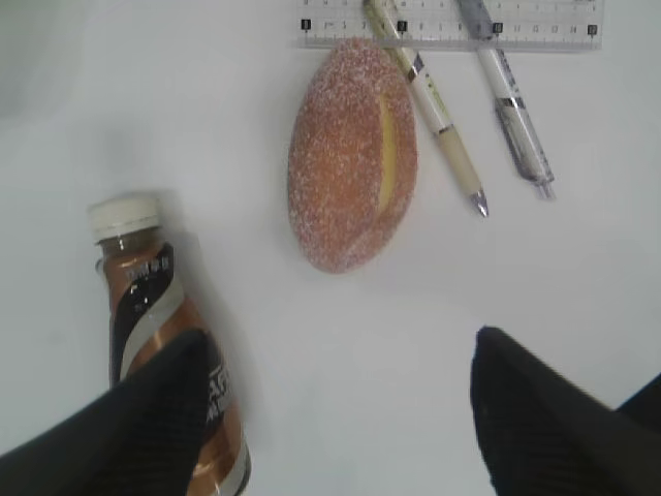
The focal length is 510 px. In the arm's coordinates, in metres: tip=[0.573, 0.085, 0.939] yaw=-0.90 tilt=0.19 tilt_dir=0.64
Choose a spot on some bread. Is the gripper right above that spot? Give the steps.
Bread: pixel (351, 155)
Spot straight below the gripper: (335, 252)
Error right in the picture ≈ 0.006 m
Error up in the picture ≈ 0.046 m
Picture right, in the arm's axes = (cos(yaw), sin(yaw)) = (cos(-0.90), sin(-0.90)) = (0.622, -0.783)
Picture up, in the arm's axes = (-sin(yaw), cos(yaw)) = (0.783, 0.622)
Move = error right × picture right + error up × picture up = 0.006 × (0.622, -0.783) + 0.046 × (0.783, 0.622) = (0.040, 0.024) m
New position = tip + move = (0.573, 0.085) + (0.040, 0.024) = (0.613, 0.109) m
Distance to move = √(0.040² + 0.024²) = 0.047 m
Lined up (within 0.02 m)? 0.047 ≥ 0.02, so no
